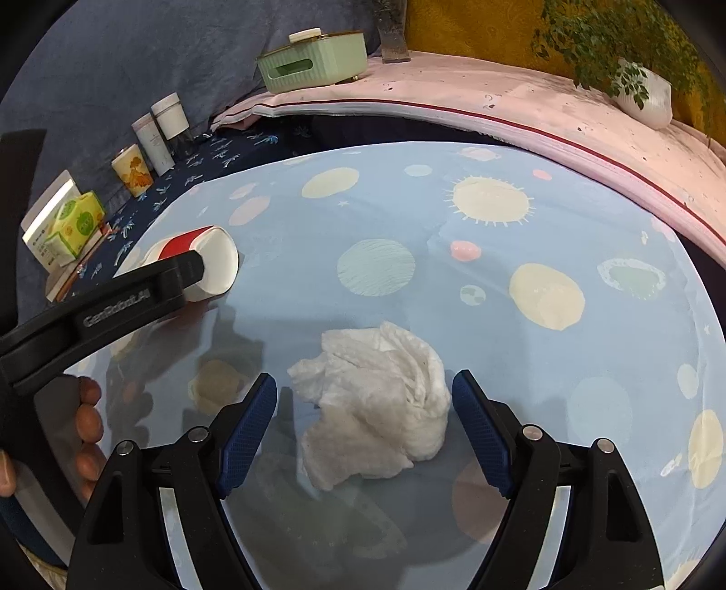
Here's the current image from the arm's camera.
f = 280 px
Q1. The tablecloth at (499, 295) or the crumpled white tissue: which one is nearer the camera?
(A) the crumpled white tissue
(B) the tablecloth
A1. A

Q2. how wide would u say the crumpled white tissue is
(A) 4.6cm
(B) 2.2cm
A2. A

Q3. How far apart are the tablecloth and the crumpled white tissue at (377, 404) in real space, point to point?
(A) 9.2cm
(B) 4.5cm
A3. A

